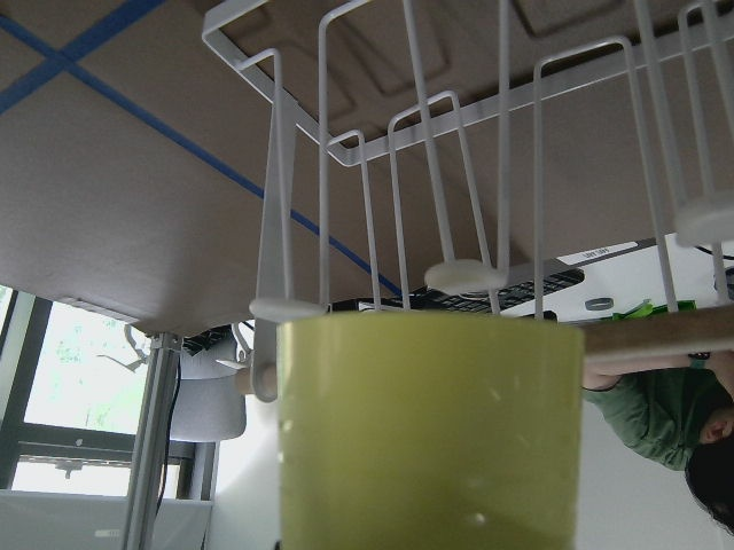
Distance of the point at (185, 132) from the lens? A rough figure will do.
around 347 mm
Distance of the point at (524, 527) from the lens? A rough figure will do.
around 112 mm
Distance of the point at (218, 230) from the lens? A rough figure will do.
around 477 mm
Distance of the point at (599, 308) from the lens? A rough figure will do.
around 954 mm
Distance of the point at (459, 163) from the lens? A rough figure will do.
around 376 mm
